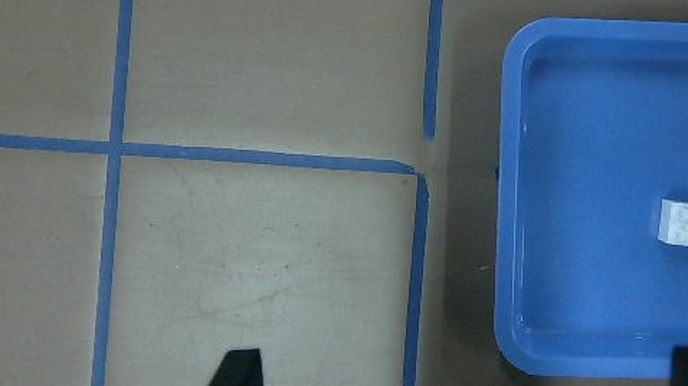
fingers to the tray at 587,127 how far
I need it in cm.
39.1cm
